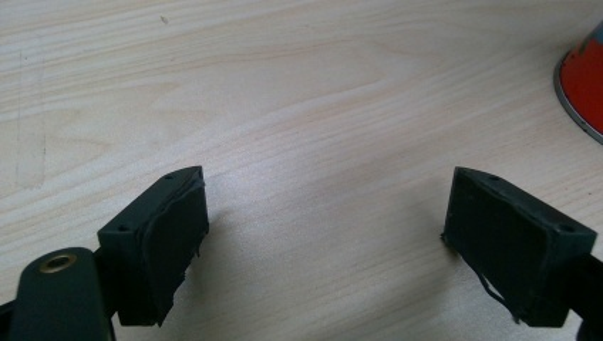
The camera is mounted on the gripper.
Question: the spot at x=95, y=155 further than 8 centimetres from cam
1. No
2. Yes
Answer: 2

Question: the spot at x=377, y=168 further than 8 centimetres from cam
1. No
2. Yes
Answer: 2

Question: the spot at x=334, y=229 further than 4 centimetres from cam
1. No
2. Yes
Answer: 2

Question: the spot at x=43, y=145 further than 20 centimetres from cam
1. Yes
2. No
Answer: 2

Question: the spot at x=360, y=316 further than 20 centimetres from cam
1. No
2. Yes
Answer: 1

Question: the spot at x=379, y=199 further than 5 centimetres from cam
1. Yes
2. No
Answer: 1

